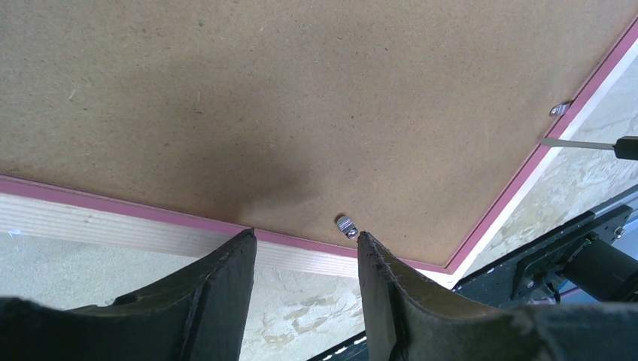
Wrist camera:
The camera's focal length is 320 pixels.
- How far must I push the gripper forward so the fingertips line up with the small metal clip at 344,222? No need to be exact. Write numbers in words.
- One inch.
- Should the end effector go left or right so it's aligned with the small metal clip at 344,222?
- Right.
